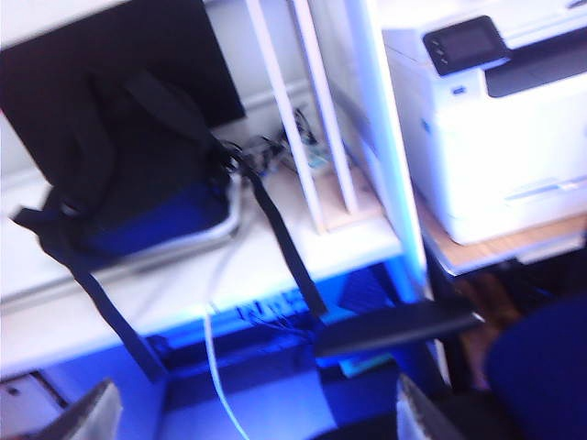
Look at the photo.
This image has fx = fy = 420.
Camera-to-backpack at (x=128, y=156) range (centimetres)? -> 77.6
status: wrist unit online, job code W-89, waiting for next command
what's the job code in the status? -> the job code is W-89.
ok so the surface at (x=499, y=349) and the surface at (x=482, y=399), which one is further away from the camera in this shot -> surface at (x=482, y=399)
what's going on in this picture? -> it's a blurry, tilted view of a desk with a dark bag with straps on it, a printer off to the right, a chair armrest in front and blue light under the desk.
Where along the depth axis is the surface at (x=354, y=260), counting from the camera (centimetres)? -> 67.6
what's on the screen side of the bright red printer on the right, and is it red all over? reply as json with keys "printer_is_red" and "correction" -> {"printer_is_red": false, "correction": "the printer is white, with a small dark screen on its front"}
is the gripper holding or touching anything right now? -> no, nothing
